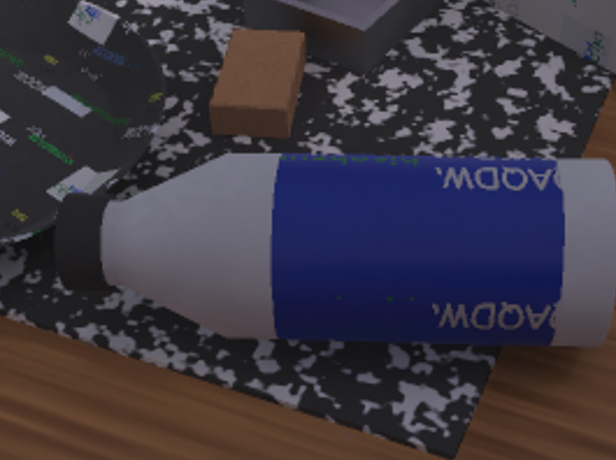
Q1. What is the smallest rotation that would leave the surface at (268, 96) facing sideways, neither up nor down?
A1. Roughly 88°.

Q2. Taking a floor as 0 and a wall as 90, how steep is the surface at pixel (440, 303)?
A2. Roughly 78°.

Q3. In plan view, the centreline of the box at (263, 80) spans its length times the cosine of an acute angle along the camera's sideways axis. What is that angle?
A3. Roughly 82°.

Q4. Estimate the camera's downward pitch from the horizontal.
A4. Roughly 43°.

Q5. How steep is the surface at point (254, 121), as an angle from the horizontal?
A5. Roughly 90°.

